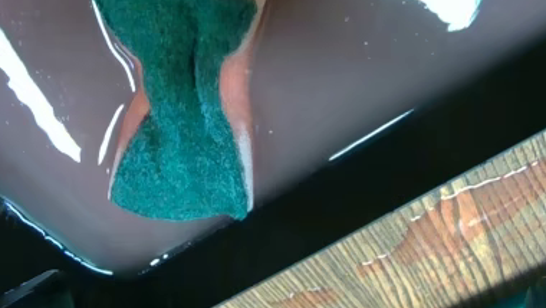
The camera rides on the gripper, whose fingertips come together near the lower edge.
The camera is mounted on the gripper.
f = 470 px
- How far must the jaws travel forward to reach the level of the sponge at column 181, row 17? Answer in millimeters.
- About 55 millimeters.
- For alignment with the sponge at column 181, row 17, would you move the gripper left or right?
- Left.
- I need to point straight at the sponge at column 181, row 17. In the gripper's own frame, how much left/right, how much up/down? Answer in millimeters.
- Left 31 millimeters / up 45 millimeters.
